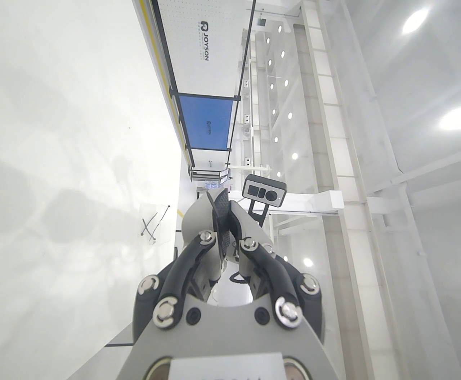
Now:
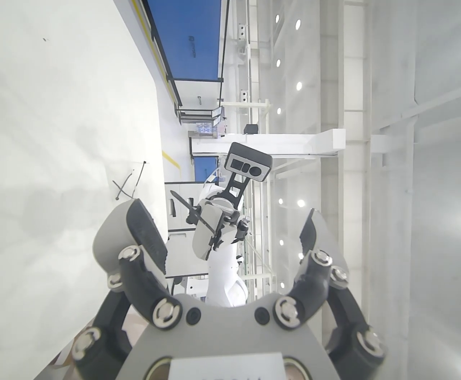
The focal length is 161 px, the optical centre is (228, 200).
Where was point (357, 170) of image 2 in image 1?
[360, 230]
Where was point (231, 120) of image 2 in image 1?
[236, 179]
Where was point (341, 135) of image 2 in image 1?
[338, 196]
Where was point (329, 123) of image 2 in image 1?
[325, 186]
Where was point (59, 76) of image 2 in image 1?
[130, 143]
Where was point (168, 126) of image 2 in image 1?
[180, 183]
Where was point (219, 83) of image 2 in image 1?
[228, 152]
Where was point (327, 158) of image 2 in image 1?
[328, 217]
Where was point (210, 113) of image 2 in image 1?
[218, 173]
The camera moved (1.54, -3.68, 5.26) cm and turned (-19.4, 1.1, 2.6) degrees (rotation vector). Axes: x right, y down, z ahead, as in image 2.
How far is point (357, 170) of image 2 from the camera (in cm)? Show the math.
Same point in image 1: (360, 230)
Lens distortion: small
Corrected for the turn = (360, 230) rotated by (19.4, -1.1, -2.6) degrees = (355, 169)
Shift in x = 355 - 357 = -2 px, too small to triangulate
Depth ≈ 341.1 cm
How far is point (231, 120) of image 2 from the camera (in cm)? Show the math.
Same point in image 1: (236, 179)
Lens distortion: small
Corrected for the turn = (236, 179) rotated by (19.4, -1.1, -2.6) degrees = (231, 118)
Shift in y = 118 - 120 = -2 px, too small to triangulate
Depth ≈ 447.2 cm
